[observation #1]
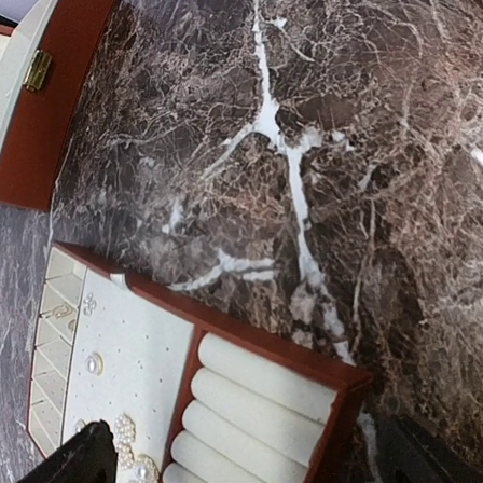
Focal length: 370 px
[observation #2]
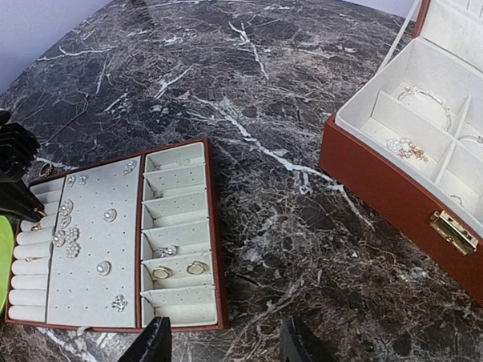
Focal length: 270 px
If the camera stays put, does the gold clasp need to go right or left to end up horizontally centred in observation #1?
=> right
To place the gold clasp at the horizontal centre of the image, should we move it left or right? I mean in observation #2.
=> left
